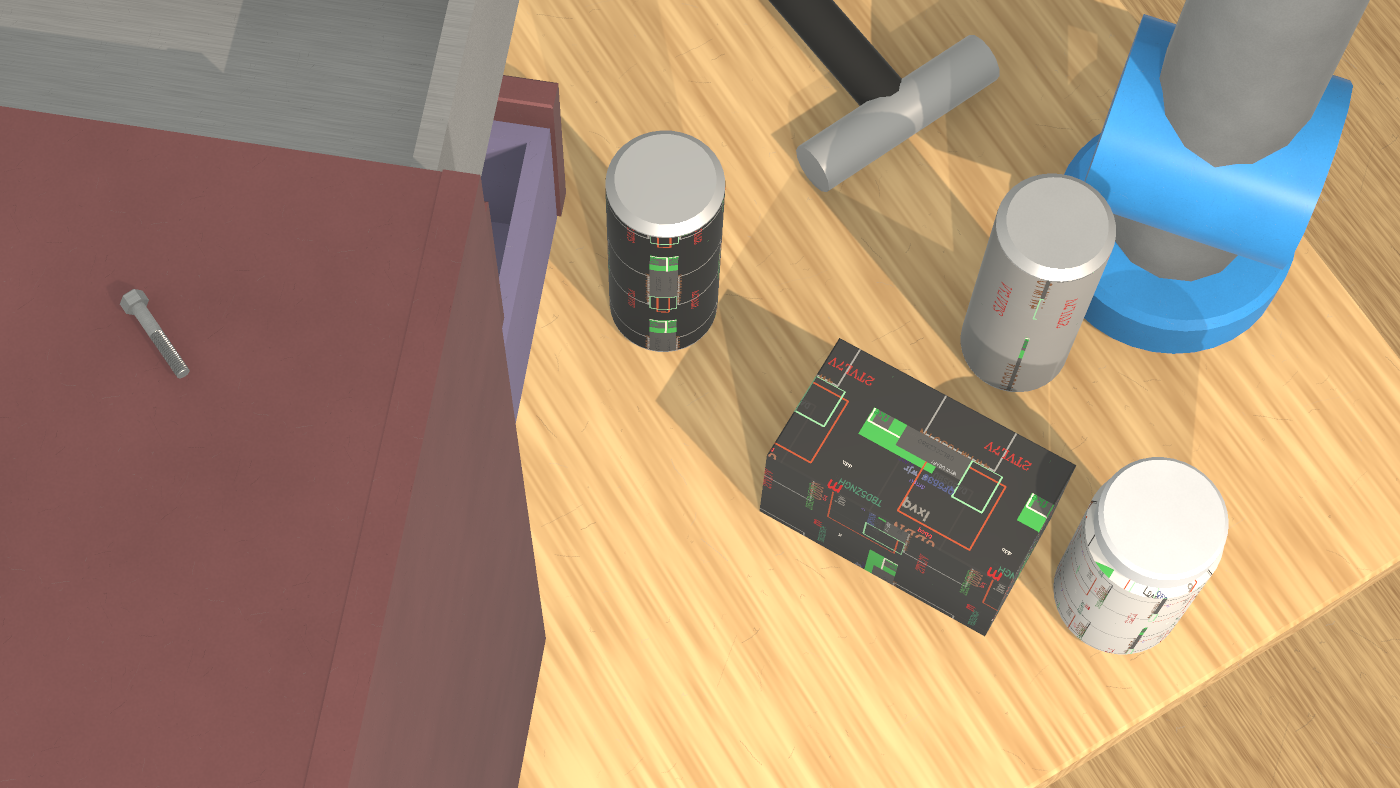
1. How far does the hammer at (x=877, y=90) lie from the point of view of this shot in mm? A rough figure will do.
1170 millimeters
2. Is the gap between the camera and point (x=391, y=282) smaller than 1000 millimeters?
Yes
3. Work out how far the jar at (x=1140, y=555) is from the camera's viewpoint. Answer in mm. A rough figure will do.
985 millimeters
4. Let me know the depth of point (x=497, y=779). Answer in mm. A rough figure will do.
959 millimeters
